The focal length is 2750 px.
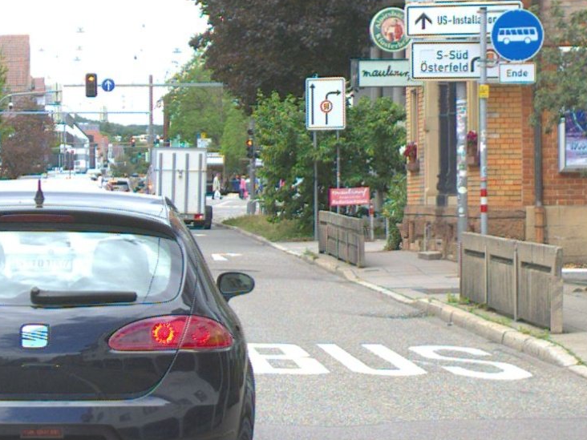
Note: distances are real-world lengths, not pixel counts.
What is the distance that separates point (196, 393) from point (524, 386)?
1054 centimetres

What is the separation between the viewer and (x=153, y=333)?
32.9 feet

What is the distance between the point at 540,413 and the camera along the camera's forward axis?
718 inches

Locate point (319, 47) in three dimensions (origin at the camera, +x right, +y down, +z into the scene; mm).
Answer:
(662, -4346, 69878)

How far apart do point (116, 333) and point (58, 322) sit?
0.22 meters

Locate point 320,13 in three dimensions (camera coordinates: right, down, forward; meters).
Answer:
(0.68, -5.24, 70.30)

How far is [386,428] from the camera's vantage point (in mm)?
16879

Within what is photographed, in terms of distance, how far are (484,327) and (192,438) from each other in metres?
18.6

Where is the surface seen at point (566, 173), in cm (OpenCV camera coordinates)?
(411, -69, 4165)

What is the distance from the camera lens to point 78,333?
1019 centimetres

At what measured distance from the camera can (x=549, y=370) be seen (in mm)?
22553

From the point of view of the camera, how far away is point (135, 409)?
1013 centimetres

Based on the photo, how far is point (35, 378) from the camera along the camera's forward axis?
33.0 feet

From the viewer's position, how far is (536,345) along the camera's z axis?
2520cm

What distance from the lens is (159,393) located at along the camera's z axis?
1015cm
